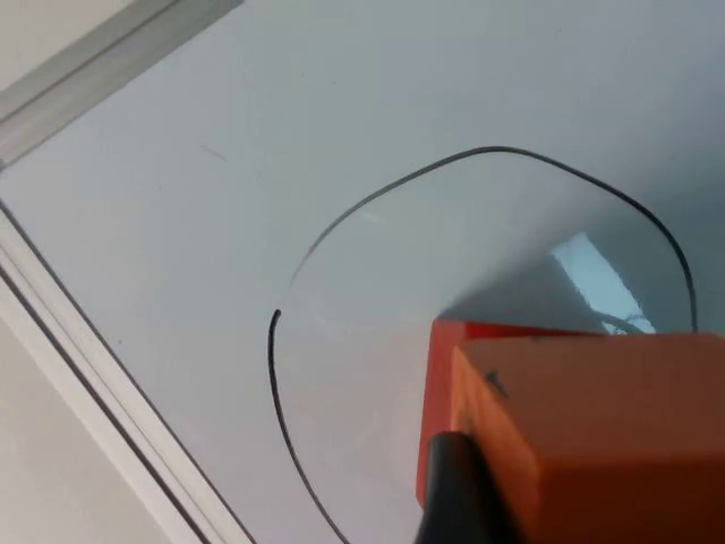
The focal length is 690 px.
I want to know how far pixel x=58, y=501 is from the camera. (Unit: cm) 20.2 cm
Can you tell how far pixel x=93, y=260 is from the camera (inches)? 8.0 in
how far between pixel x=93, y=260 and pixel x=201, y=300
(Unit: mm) 33 mm
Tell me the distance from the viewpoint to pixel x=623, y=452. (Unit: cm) 8.0 cm
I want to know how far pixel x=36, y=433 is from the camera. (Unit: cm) 20.3 cm
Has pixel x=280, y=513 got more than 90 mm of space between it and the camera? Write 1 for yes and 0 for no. 1
